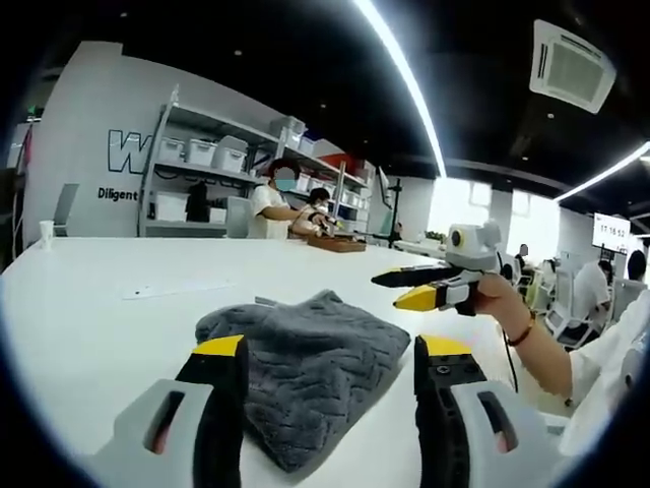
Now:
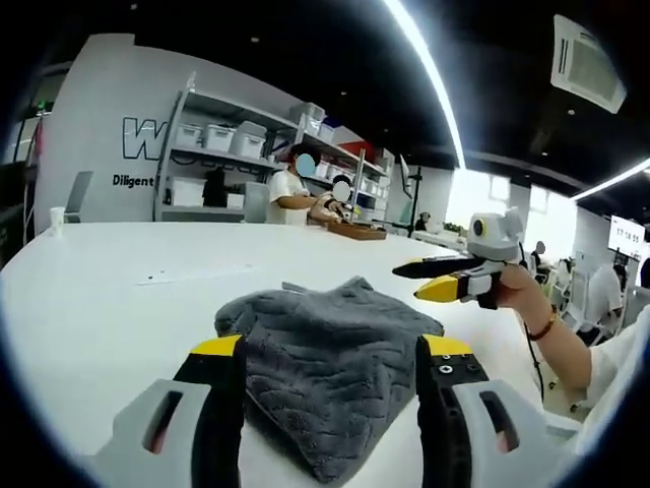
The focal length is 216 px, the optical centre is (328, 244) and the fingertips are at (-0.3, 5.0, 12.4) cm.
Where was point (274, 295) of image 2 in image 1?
[245, 308]
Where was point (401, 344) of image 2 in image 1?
[360, 351]
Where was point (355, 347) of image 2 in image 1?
[317, 353]
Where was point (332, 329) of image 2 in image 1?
[296, 338]
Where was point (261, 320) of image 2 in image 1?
[234, 330]
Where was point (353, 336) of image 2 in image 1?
[315, 343]
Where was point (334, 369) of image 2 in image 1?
[297, 372]
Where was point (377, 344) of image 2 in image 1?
[336, 351]
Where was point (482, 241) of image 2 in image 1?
[460, 251]
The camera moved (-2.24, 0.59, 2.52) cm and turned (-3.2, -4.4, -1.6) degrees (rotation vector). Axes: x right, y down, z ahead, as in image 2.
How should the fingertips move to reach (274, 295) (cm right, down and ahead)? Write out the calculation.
Same point in image 1: (245, 308)
Lens distortion: too large to triangulate
Estimated depth ≈ 19.8 cm
Right of the camera ≈ -5.2 cm
Down from the camera ≈ 4.9 cm
From the fingertips = (right, down, depth) - fingertips = (-5.2, 4.9, 19.8) - (-0.3, 5.0, 12.4) = (-4.9, -0.1, 7.4) cm
Would closing now pinch that exact spot? no
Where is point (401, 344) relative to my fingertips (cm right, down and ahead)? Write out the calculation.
Same point in image 1: (360, 351)
Lens distortion: too large to triangulate
Estimated depth ≈ 17.6 cm
Right of the camera ≈ 6.8 cm
Down from the camera ≈ 9.3 cm
From the fingertips = (right, down, depth) - fingertips = (6.8, 9.3, 17.6) - (-0.3, 5.0, 12.4) = (7.1, 4.3, 5.2) cm
Would closing now pinch that exact spot? no
